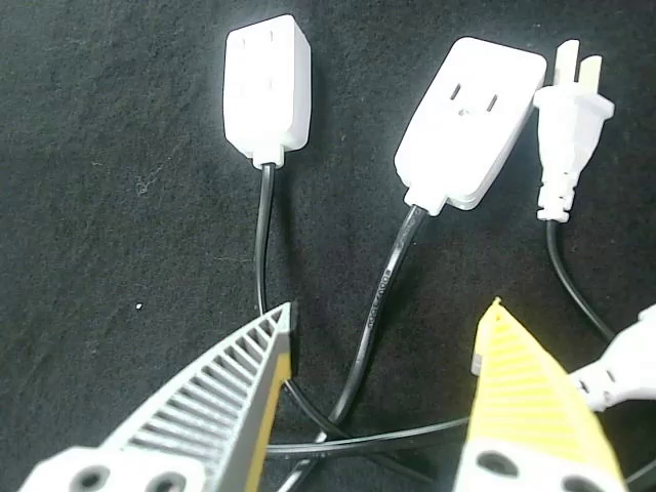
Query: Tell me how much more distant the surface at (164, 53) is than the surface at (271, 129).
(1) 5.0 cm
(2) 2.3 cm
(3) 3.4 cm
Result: 1
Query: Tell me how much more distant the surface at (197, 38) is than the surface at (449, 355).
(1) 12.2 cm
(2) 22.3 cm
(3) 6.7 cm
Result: 3
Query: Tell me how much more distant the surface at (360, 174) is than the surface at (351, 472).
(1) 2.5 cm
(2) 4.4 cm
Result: 1
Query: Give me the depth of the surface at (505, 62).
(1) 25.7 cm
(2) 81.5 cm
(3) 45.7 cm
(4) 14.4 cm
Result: 4
